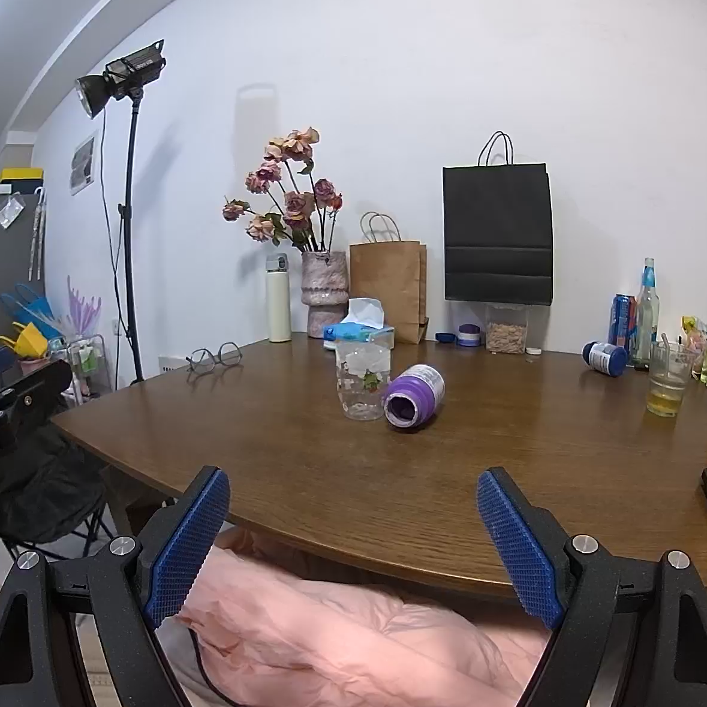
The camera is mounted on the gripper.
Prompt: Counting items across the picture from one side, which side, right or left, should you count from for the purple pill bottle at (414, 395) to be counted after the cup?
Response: right

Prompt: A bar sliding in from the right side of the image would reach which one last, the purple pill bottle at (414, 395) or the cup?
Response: the purple pill bottle

